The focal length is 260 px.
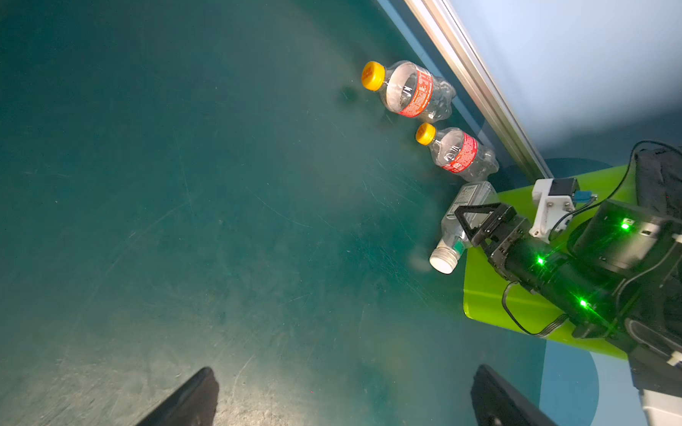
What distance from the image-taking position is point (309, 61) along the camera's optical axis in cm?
32.3

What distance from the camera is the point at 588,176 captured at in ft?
1.216

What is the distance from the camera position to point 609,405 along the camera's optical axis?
0.574m

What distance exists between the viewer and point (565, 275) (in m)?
0.267

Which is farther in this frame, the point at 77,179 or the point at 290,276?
the point at 290,276

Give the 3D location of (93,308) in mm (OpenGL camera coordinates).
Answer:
(-191, -69, -199)

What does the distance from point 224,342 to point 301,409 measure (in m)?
0.119

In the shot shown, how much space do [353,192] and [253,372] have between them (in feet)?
0.739

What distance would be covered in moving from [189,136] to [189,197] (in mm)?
54

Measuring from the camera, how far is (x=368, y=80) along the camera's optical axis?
0.340m

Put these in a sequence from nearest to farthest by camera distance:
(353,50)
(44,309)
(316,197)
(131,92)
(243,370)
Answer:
(44,309) → (131,92) → (243,370) → (316,197) → (353,50)

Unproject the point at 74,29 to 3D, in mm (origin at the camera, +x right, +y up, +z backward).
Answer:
(-206, 133, -207)

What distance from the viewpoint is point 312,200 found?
31.1 centimetres

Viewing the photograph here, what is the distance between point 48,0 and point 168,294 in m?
0.228

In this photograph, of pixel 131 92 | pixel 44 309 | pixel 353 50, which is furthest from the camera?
pixel 353 50

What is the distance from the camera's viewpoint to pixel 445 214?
1.425 ft

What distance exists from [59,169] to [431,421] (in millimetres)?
543

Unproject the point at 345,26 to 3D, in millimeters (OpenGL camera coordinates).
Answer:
(7, 239, -359)

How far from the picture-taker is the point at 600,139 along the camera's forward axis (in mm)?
465

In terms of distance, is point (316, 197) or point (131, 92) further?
point (316, 197)

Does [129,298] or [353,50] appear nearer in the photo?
[129,298]

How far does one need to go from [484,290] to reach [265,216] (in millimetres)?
392

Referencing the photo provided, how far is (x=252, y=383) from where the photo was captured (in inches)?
10.16
